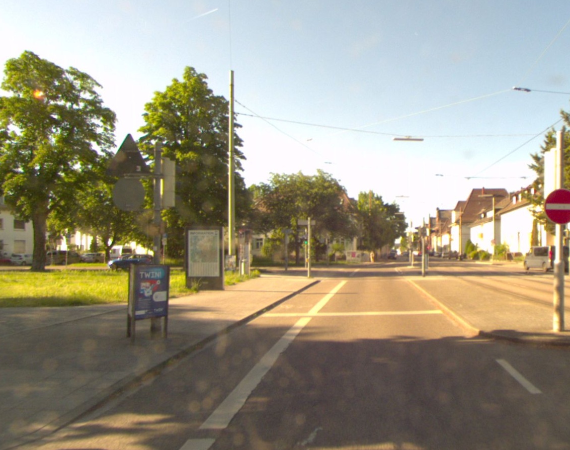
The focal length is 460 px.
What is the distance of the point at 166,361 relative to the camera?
727 centimetres

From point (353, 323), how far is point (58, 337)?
18.7 ft

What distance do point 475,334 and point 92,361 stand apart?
631 cm

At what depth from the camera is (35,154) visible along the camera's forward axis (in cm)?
3258

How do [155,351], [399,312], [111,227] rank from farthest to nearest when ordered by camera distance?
[111,227] > [399,312] > [155,351]

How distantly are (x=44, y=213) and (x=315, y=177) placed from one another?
3114 cm

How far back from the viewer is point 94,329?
1006cm

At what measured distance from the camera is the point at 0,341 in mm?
8850

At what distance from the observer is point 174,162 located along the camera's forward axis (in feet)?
101

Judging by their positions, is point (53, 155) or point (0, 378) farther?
point (53, 155)

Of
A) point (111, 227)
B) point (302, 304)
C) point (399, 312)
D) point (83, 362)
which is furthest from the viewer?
point (111, 227)

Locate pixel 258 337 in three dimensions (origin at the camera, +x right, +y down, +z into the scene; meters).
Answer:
(-0.42, 2.21, 9.04)

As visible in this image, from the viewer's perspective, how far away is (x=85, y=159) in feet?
118

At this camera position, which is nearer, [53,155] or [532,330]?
[532,330]

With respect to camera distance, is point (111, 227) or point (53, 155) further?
point (111, 227)

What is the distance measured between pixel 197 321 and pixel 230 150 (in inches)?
861

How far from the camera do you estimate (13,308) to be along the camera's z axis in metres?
13.1

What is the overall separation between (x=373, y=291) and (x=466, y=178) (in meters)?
10.2

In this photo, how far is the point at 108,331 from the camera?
383 inches

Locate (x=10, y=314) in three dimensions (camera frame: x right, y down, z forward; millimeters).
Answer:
(-6370, 2213, 12381)

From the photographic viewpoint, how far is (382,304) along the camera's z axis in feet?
44.3

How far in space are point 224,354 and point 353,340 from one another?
2.32 meters

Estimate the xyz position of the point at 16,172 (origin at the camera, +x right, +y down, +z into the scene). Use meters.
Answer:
(-18.32, -3.57, 37.06)
